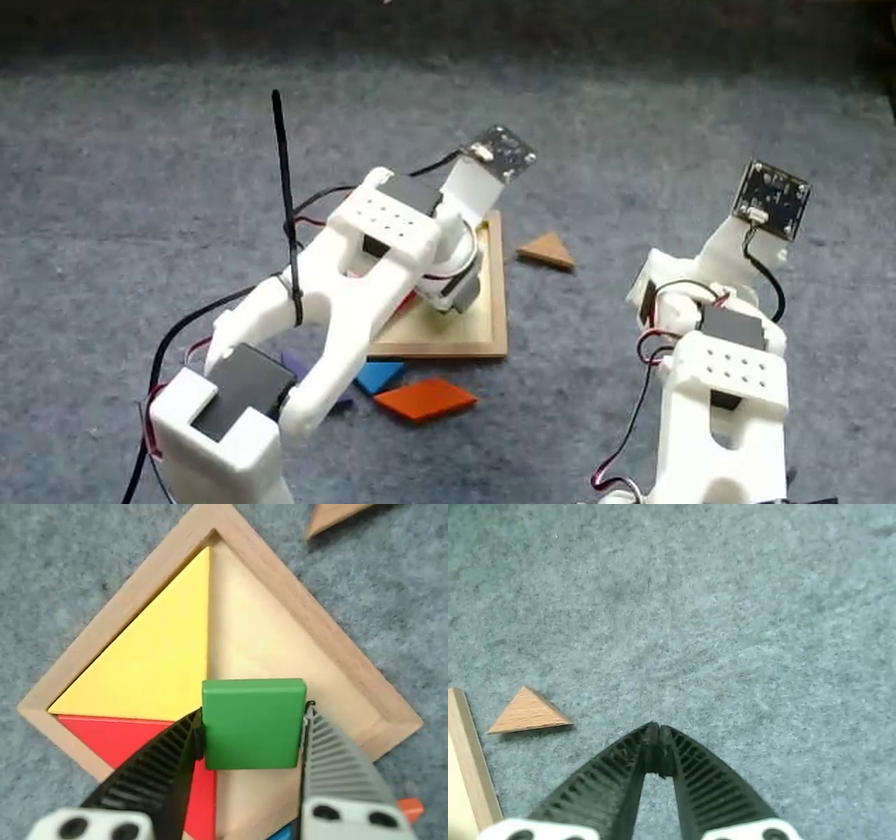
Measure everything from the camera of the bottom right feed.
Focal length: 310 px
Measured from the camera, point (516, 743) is 183 millimeters away.
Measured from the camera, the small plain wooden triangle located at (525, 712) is 175 millimeters away.
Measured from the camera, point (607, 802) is 84 millimeters away.
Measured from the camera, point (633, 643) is 184 millimeters away.
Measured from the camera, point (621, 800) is 85 millimeters away.
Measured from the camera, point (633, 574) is 192 millimeters away.
